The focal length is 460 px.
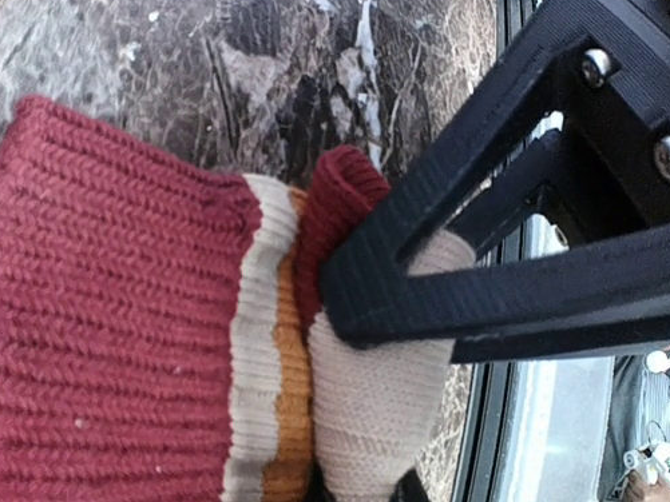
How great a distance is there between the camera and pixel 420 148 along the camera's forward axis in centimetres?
13.9

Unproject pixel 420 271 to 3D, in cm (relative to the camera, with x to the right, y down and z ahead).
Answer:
(1.5, 0.4, 7.9)

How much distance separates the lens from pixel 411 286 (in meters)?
0.074

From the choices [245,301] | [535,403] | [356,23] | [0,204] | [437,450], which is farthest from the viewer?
[535,403]

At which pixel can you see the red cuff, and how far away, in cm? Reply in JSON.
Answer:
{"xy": [99, 357], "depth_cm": 5.1}

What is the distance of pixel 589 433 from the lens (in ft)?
1.287

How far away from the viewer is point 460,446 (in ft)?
0.521

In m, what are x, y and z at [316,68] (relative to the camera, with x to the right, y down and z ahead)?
(-0.005, -0.043, 0.103)

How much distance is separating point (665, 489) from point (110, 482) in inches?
40.74

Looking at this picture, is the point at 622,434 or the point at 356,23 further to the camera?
the point at 622,434

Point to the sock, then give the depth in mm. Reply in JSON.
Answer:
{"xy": [364, 383], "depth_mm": 76}

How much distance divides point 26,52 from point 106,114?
0.055 feet

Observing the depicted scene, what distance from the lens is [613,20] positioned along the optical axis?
0.064m

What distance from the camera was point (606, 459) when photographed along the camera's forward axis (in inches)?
28.71

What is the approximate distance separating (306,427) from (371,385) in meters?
0.014

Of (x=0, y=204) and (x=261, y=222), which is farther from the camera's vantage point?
(x=261, y=222)

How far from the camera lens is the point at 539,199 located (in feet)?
0.337

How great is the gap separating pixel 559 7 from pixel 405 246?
0.174 feet

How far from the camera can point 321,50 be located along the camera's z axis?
105 millimetres
